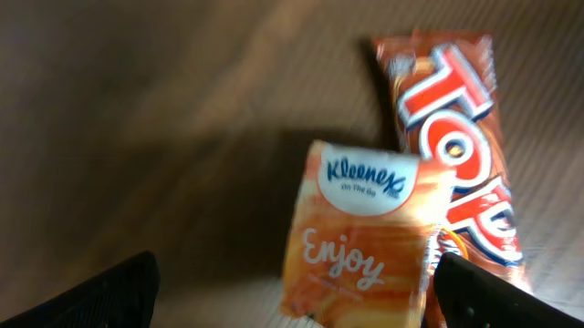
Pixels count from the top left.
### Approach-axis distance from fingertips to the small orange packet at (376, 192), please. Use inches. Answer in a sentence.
The forward offset of the small orange packet at (376, 192) from the gripper's fingertips along the approach axis is 0.6 in.

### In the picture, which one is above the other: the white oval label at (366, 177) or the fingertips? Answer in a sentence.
In the picture, the white oval label at (366, 177) is above the fingertips.

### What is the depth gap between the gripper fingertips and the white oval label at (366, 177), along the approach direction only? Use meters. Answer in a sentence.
The approach-axis offset between the TCP and the white oval label at (366, 177) is 0.021 m.

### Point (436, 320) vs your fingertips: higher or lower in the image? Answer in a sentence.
Point (436, 320) is lower in the image.

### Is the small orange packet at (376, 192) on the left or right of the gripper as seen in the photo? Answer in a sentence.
Horizontally, the small orange packet at (376, 192) is offset from the gripper to the right.

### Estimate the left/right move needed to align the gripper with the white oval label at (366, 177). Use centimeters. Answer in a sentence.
The side offset from the fingertips to the white oval label at (366, 177) works out to 2.6 cm to the right.

